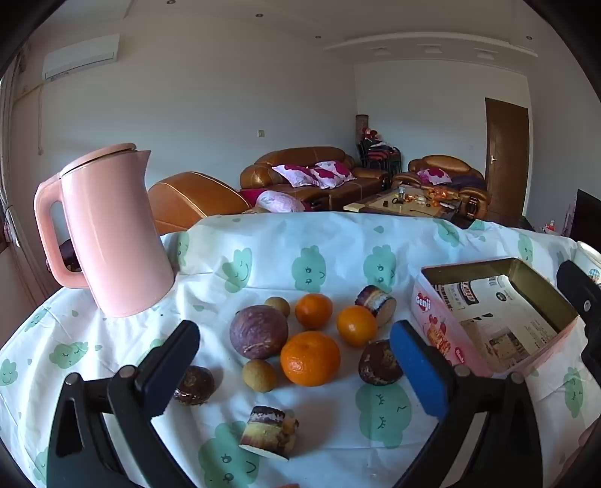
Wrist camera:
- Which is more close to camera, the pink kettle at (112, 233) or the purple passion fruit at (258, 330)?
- The purple passion fruit.
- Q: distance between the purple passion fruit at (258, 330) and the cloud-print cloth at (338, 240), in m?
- 0.18 meters.
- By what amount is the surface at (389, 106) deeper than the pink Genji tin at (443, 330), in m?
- 3.30 meters.
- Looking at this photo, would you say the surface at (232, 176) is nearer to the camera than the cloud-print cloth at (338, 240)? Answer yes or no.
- No.
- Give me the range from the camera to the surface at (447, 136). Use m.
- 3.01 meters.
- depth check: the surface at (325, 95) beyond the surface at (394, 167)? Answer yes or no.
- No.
